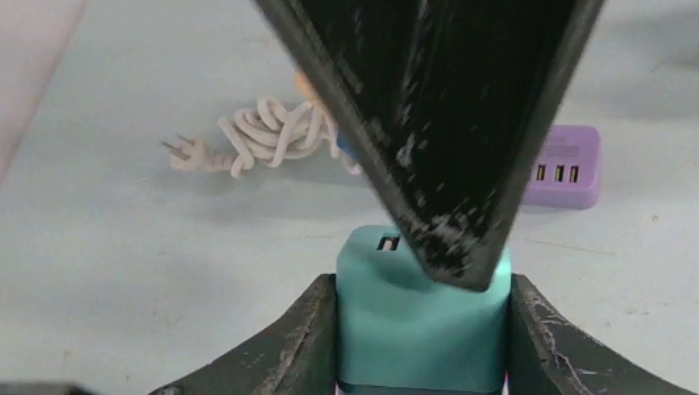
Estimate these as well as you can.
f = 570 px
Question: Not the pixel distance, the real one: how far is the point at column 683, row 291 from the point at column 358, row 136? [inches]
Answer: About 12.5 inches apart.

Question: Quick one: depth of the point at column 469, row 245? [inches]
Answer: Its depth is about 3.9 inches.

Question: Of the two, the point at column 377, row 350 and the point at column 245, row 263, which one is farther back?
Answer: The more distant is the point at column 245, row 263.

Question: The point at column 181, row 119 is how far from the camera? [inches]
Answer: 22.5 inches.

Question: Looking at this photo, what's the depth of the point at column 683, row 291? [inches]
Answer: Looks like 12.9 inches.

Question: Estimate depth: the point at column 474, row 1. [inches]
Answer: It's roughly 3.2 inches from the lens.

Question: the point at column 358, row 136 further than 2 inches from cam
Reply YES or NO.
Answer: YES

Question: Roughly how far is the point at column 469, row 245 from the point at column 377, row 350 in the actual scene? [inches]
Answer: Straight line: 1.6 inches.

